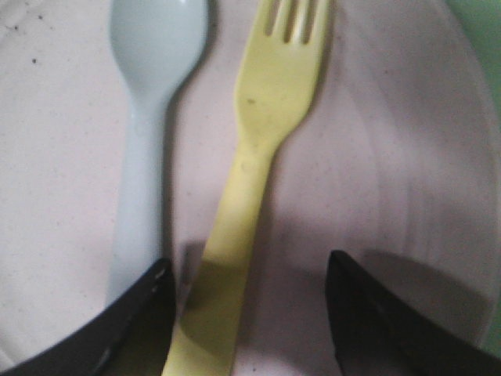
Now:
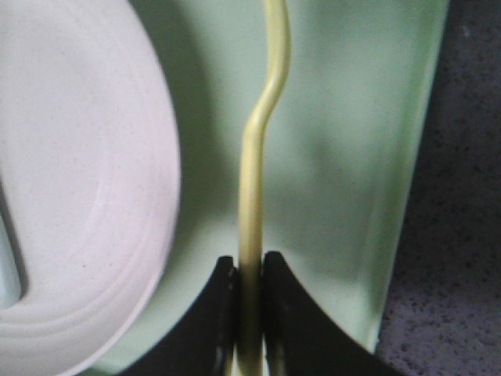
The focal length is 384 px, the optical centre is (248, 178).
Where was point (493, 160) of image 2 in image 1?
out of view
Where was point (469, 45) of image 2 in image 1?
out of view
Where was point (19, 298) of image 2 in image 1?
out of view
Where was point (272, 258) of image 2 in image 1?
on the gripper
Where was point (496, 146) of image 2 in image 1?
out of view
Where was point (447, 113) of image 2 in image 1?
out of view
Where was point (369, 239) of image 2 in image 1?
out of view
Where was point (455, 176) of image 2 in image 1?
out of view
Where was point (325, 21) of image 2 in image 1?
out of view
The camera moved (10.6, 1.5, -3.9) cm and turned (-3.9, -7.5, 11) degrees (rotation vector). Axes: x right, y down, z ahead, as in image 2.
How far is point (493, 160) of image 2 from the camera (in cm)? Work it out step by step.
In image 1: out of view, so can't triangulate
Depth by eye ~ 13.9 cm
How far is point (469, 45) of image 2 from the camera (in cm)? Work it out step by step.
In image 1: out of view, so can't triangulate
Depth by eye ~ 13.6 cm
